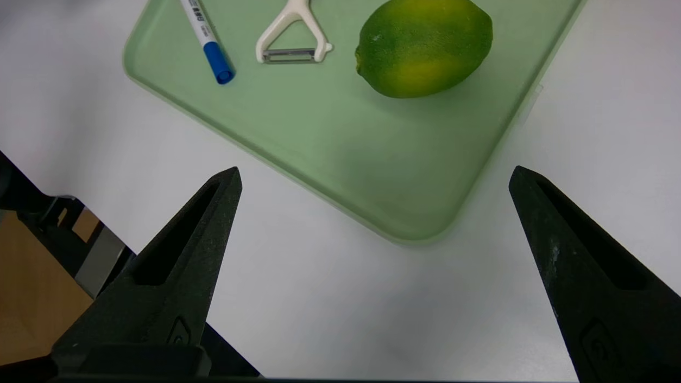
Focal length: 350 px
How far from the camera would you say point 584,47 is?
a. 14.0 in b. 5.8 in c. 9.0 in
c.
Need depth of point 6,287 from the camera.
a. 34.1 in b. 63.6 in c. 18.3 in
b.
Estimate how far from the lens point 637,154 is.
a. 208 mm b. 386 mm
a.
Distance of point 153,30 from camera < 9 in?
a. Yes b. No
b.
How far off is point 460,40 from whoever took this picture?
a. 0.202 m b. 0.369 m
a.
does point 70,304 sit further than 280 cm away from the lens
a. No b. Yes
a.
